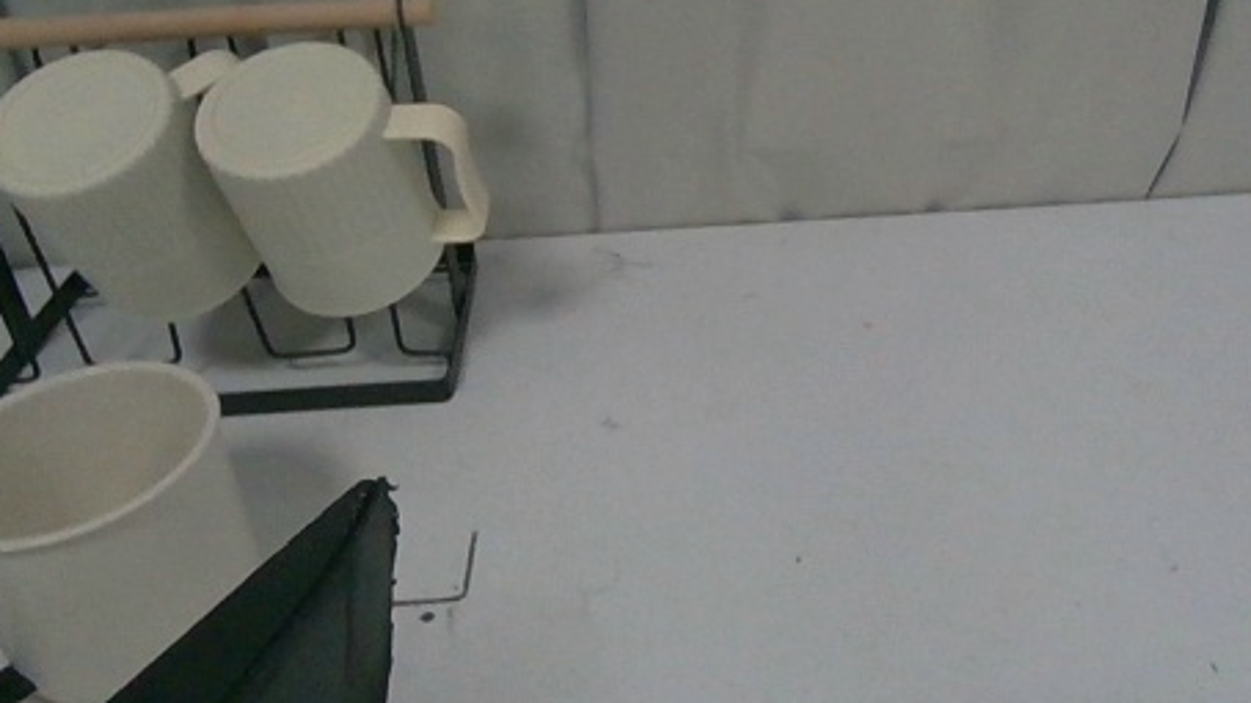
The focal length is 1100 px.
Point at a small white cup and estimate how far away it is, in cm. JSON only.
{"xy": [86, 144], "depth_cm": 41.1}
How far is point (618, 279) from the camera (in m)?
0.609
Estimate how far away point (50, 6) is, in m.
0.540
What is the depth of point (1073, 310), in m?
0.574
